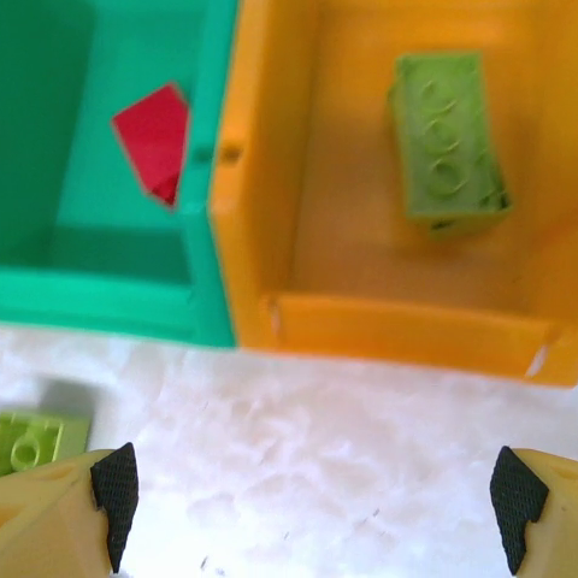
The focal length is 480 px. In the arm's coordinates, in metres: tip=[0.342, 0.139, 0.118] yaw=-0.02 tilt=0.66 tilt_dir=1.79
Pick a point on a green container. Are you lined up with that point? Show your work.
Green container: pixel (46, 234)
Spot straight below the gripper: (357, 425)
Gap right in the image ≈ -0.146 m
Gap up in the image ≈ 0.088 m
Image right, in the arm's axes = (cos(yaw), sin(yaw)) = (cos(-0.02), sin(-0.02)) = (1.000, -0.020)
Image up, in the arm's axes = (-sin(yaw), cos(yaw)) = (0.020, 1.000)
Move = gap right · image right + gap up · image up = -0.146 · (1.000, -0.020) + 0.088 · (0.020, 1.000) = (-0.144, 0.091) m
New position = tip + move = (0.342, 0.139) + (-0.144, 0.091) = (0.198, 0.230) m
Length of the move = √((-0.144)² + 0.091²) = 0.170 m
Lined up (within 0.02 m)? 0.170 ≥ 0.02, so no
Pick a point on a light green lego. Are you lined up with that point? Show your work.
Light green lego: pixel (29, 440)
Spot straight below the gripper: (357, 425)
Gap right in the image ≈ -0.137 m
Gap up in the image ≈ -0.006 m
Image right, in the arm's axes = (cos(yaw), sin(yaw)) = (cos(-0.02), sin(-0.02)) = (1.000, -0.020)
Image up, in the arm's axes = (-sin(yaw), cos(yaw)) = (0.020, 1.000)
Move = gap right · image right + gap up · image up = -0.137 · (1.000, -0.020) + (-0.006) · (0.020, 1.000) = (-0.137, -0.003) m
New position = tip + move = (0.342, 0.139) + (-0.137, -0.003) = (0.205, 0.136) m
Length of the move = √((-0.137)² + (-0.003)²) = 0.137 m
Lined up (within 0.02 m)? 0.137 ≥ 0.02, so no
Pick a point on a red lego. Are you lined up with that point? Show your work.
Red lego: pixel (153, 127)
Spot straight below the gripper: (357, 425)
Gap right in the image ≈ -0.077 m
Gap up in the image ≈ 0.121 m
Image right, in the arm's axes = (cos(yaw), sin(yaw)) = (cos(-0.02), sin(-0.02)) = (1.000, -0.020)
Image up, in the arm's axes = (-sin(yaw), cos(yaw)) = (0.020, 1.000)
Move = gap right · image right + gap up · image up = -0.077 · (1.000, -0.020) + 0.121 · (0.020, 1.000) = (-0.075, 0.123) m
New position = tip + move = (0.342, 0.139) + (-0.075, 0.123) = (0.267, 0.262) m
Length of the move = √((-0.075)² + 0.123²) = 0.144 m
Lined up (within 0.02 m)? 0.144 ≥ 0.02, so no
